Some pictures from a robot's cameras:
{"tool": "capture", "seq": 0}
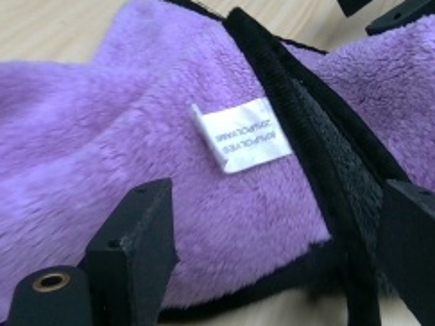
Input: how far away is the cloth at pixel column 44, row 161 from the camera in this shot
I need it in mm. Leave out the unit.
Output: 128
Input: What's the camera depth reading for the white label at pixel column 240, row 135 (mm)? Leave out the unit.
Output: 129
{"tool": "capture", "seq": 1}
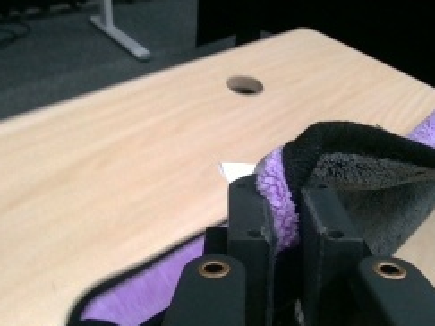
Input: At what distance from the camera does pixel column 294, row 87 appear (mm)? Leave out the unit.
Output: 522
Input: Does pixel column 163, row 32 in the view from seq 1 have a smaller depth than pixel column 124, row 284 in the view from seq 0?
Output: no
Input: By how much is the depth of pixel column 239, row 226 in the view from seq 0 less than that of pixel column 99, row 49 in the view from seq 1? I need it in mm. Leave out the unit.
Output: 1984
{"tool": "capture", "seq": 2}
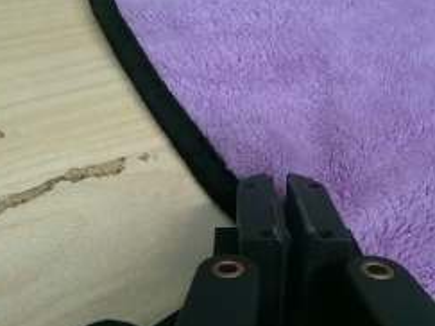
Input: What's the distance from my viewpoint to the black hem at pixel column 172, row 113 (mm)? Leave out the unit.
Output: 132
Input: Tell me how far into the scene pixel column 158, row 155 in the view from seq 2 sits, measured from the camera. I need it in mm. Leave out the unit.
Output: 125
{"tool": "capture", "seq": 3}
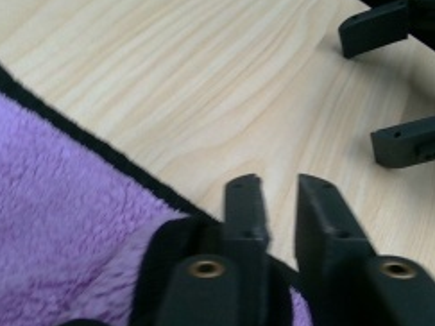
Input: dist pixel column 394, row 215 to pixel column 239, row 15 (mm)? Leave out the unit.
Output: 145
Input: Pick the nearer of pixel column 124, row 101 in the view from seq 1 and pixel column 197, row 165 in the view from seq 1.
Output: pixel column 197, row 165 in the view from seq 1
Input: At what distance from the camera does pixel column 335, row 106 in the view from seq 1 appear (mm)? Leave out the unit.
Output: 493
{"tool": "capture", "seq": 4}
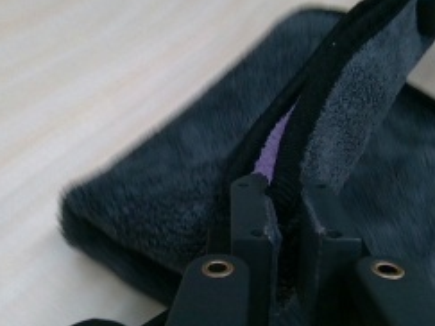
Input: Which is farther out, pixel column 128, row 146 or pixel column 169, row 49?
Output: pixel column 169, row 49
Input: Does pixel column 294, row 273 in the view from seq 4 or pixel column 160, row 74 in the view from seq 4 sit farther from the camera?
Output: pixel column 160, row 74 in the view from seq 4
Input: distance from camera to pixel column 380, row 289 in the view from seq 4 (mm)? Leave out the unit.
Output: 62
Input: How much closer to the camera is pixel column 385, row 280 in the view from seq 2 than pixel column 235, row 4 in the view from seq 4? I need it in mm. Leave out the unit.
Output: 255
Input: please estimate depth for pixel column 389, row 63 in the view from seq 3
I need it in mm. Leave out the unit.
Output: 264
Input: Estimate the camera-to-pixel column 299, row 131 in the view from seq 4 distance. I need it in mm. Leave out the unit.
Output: 121
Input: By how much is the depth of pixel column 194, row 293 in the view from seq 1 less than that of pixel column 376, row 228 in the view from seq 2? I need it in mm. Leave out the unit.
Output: 53
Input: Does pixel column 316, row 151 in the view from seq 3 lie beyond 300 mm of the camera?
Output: no
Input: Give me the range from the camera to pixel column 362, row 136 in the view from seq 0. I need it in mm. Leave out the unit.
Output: 137
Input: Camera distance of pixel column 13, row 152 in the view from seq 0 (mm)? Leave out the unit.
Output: 129
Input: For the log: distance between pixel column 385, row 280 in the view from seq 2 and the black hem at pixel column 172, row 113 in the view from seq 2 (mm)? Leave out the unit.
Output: 88
